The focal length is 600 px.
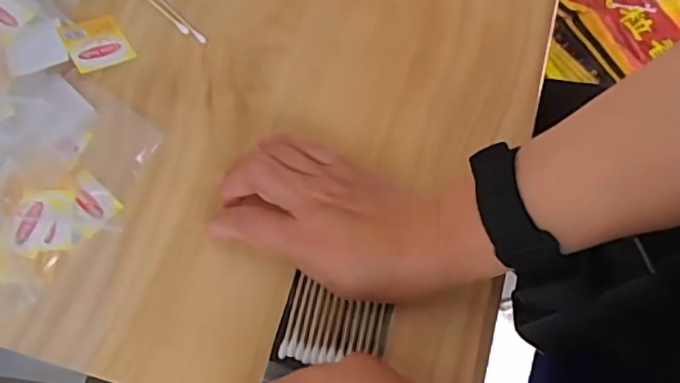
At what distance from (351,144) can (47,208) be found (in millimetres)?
195

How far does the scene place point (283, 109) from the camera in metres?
0.390

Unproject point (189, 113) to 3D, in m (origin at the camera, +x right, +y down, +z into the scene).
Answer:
(-0.099, -0.051, 0.391)

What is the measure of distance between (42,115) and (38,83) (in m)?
0.025

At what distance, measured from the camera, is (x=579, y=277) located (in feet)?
0.932

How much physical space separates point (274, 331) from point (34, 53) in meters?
0.250

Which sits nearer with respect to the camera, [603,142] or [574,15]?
[603,142]

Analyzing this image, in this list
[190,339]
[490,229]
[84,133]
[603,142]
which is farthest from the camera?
[84,133]

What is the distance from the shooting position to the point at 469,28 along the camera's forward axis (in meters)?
0.427

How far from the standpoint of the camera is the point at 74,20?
41.9 centimetres

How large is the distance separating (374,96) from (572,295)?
7.08 inches

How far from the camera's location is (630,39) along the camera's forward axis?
999mm

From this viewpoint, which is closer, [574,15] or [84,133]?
[84,133]

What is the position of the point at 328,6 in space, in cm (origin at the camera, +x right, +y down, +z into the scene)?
(-0.8, -13.0, 42.1)

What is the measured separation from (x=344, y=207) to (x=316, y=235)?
0.022 metres

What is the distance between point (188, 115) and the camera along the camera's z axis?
390mm

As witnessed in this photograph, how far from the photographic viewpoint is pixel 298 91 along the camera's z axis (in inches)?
15.55

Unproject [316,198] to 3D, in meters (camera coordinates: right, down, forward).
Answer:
(-0.013, 0.004, 0.324)

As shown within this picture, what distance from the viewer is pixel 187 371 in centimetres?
33.5

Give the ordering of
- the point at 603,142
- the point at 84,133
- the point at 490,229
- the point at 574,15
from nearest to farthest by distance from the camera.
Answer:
the point at 603,142 < the point at 490,229 < the point at 84,133 < the point at 574,15

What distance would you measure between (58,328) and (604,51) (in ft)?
3.049

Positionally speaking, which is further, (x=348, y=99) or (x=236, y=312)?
(x=348, y=99)

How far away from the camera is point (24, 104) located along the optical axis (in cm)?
38.1
